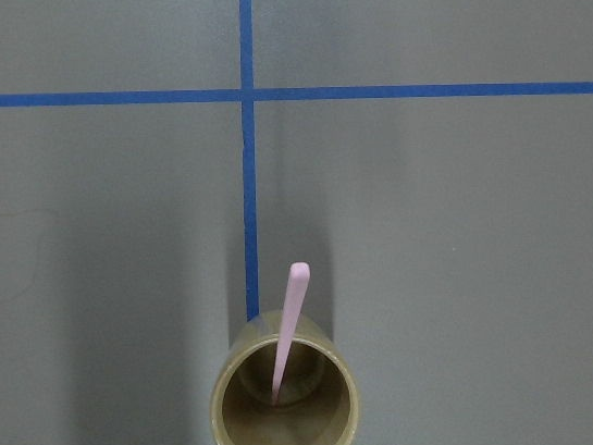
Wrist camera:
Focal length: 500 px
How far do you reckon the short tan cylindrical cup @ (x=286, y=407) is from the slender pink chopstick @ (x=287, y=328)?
16.8 cm
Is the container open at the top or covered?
It is open at the top.
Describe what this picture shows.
A tan cup with a pink stick leaning inside it sits on a grey surface marked with crossing blue lines.
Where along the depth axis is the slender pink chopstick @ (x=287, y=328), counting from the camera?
23.8 cm
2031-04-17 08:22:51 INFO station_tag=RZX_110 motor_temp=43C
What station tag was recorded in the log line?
RZX_110
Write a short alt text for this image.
Pink stick standing in a tan cup on a grey surface with blue lines.
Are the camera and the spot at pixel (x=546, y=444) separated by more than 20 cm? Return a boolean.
True
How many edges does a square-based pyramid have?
Eight edges
